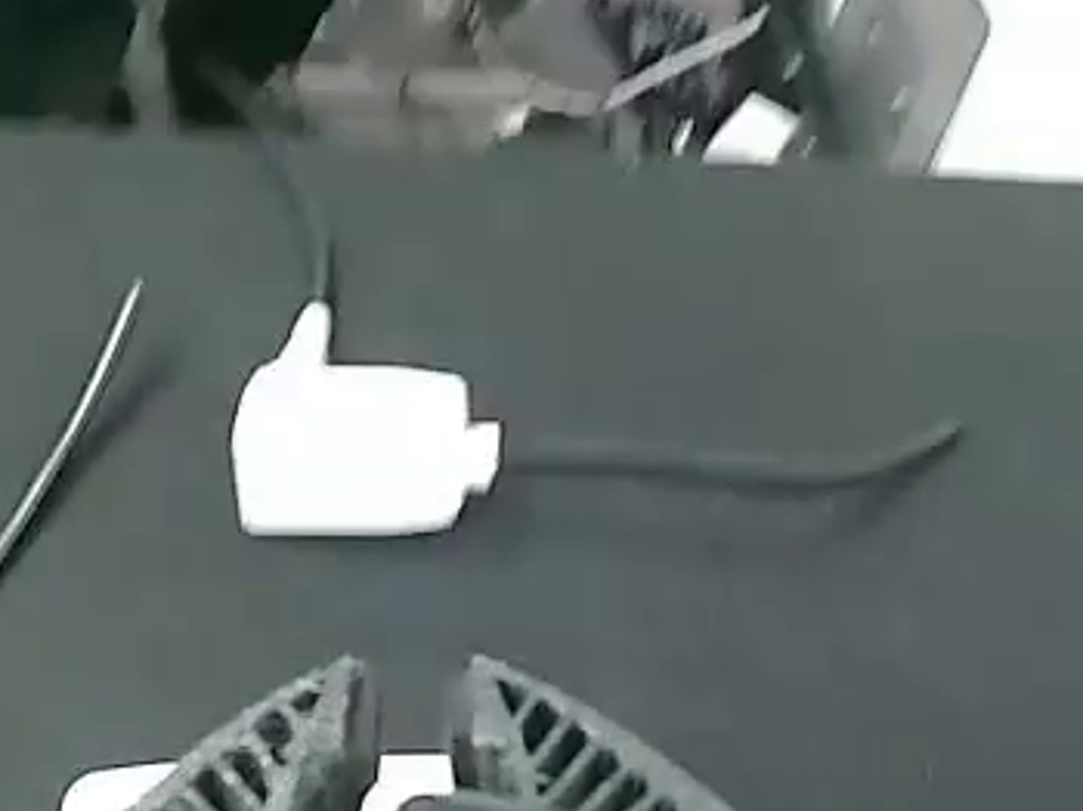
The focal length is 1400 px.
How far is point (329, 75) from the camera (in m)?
1.524
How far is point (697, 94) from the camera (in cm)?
149.1
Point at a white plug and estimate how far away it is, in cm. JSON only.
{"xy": [345, 453], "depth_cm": 31.0}
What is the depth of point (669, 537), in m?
0.325
